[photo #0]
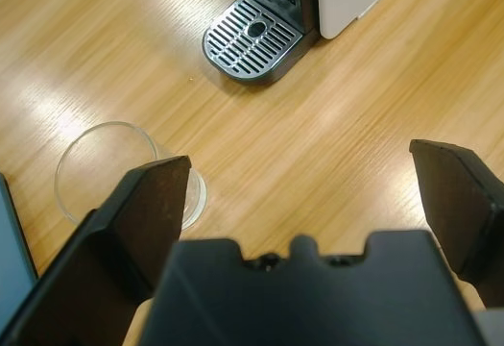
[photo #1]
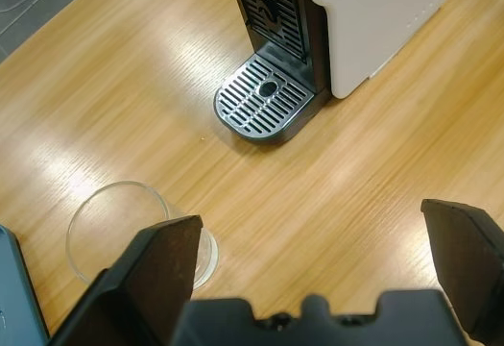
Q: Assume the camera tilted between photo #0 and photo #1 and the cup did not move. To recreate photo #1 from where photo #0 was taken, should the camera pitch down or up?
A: Up.
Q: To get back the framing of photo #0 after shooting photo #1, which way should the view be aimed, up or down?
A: Down.
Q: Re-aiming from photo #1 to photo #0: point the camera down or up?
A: Down.
